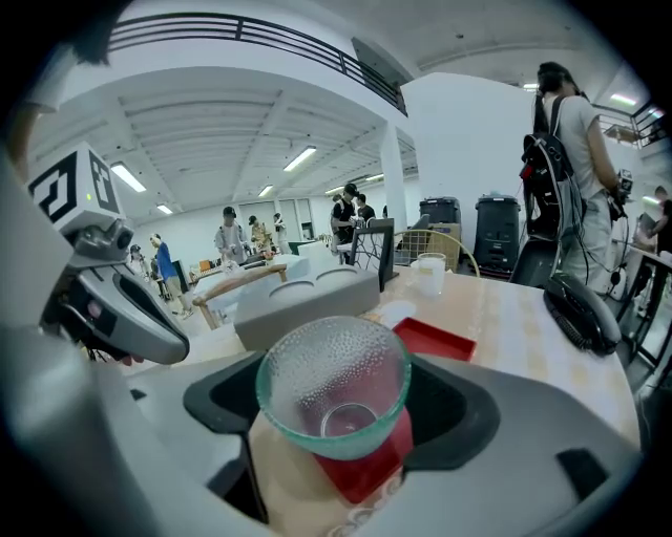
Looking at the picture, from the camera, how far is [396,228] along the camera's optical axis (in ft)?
7.513

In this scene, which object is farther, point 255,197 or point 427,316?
point 255,197

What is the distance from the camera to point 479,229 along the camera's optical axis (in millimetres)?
1620

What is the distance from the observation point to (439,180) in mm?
2140

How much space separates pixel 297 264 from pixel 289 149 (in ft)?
8.163

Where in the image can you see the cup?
[333,393]

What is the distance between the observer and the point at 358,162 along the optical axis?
352.9cm

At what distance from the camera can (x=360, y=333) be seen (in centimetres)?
10.1

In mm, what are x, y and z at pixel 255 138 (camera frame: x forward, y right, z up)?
(2026, -1363, 2267)

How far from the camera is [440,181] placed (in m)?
2.133

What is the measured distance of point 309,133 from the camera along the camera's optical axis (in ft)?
7.279

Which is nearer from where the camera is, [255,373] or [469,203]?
[255,373]

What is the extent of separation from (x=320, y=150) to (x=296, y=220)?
2.491 m

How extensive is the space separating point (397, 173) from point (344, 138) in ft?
4.801

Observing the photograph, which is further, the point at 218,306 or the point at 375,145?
the point at 375,145

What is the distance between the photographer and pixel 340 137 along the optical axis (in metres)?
2.504

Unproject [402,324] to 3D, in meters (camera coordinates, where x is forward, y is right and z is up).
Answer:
(0.214, 0.096, -0.074)

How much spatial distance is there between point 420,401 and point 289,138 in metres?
3.386
